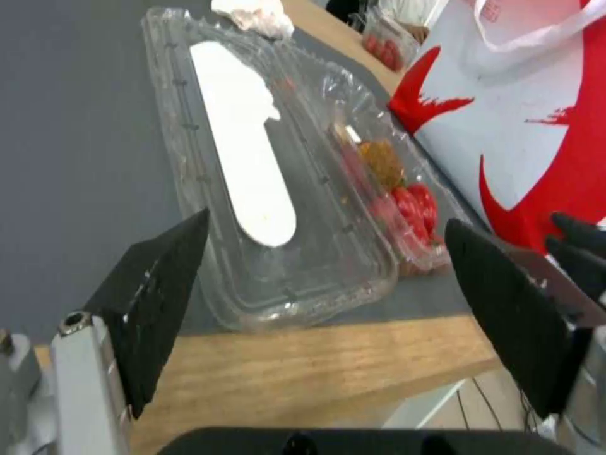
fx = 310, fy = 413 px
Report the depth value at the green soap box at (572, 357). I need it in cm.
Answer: no green soap box visible
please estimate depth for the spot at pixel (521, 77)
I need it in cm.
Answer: approximately 29.3 centimeters
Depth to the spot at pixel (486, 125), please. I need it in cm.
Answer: approximately 32.4 centimeters
